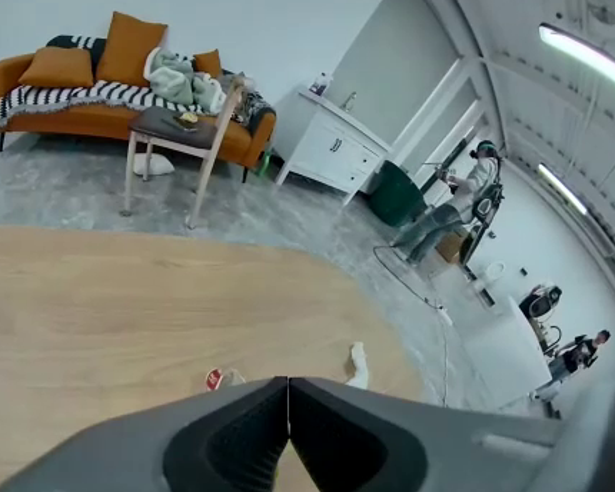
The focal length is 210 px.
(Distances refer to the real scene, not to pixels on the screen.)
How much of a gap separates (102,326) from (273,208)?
143.4cm

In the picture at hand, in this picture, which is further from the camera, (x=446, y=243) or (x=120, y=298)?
(x=446, y=243)

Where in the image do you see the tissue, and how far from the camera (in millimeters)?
[358,361], 315 millimeters

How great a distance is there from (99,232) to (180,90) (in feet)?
4.157

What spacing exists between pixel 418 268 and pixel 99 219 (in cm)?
286.2

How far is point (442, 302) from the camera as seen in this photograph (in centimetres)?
216.9

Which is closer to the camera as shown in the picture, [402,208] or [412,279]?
[412,279]

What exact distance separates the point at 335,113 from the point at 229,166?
37.44 inches

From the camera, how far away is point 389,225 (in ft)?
9.975

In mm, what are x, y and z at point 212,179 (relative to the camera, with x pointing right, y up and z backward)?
(-645, 471, -1387)

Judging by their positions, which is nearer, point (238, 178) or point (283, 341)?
point (283, 341)

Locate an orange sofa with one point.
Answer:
(87, 120)

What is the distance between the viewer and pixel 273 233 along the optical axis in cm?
130.9

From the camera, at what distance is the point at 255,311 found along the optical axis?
299mm

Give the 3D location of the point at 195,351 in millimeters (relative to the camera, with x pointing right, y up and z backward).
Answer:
(-129, -120, -211)

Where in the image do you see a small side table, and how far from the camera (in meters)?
(182, 142), 0.689 meters

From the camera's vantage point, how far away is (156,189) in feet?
3.351

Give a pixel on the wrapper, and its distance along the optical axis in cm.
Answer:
(219,379), 18.1 cm

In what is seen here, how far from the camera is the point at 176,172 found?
4.045 ft

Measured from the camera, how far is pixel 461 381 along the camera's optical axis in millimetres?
1305

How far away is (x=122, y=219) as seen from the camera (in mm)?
764
